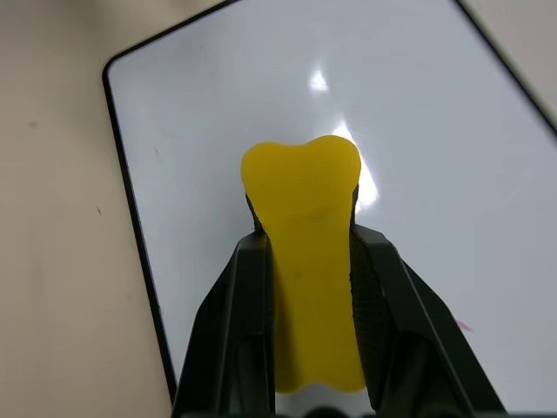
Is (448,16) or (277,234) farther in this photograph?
(448,16)

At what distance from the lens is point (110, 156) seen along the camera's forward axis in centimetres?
19.3

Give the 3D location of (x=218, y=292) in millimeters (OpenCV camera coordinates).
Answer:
(-12, 17, 71)

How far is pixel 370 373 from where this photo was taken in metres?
0.07

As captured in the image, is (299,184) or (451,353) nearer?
(451,353)

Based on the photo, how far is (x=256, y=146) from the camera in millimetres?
102

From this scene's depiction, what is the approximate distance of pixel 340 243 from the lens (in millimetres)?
92

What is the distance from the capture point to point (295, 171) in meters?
0.10

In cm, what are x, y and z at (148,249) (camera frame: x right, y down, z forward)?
(-6.5, 2.1, 17.7)

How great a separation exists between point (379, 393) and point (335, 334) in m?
0.02

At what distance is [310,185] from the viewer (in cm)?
9.6

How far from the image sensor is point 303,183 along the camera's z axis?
9.6cm

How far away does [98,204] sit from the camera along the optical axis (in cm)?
18.0

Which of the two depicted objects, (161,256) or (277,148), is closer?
(277,148)

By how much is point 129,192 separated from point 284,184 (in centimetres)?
12.1

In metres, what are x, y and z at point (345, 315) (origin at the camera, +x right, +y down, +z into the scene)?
(0.018, 0.027, 0.087)

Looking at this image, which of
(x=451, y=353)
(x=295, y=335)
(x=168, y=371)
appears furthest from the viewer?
(x=168, y=371)

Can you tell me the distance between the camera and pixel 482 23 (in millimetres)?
172

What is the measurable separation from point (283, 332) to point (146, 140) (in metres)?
0.15

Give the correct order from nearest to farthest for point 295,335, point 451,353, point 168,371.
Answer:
point 451,353 → point 295,335 → point 168,371

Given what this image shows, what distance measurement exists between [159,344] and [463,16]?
0.735 feet

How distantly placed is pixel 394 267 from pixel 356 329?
21 mm
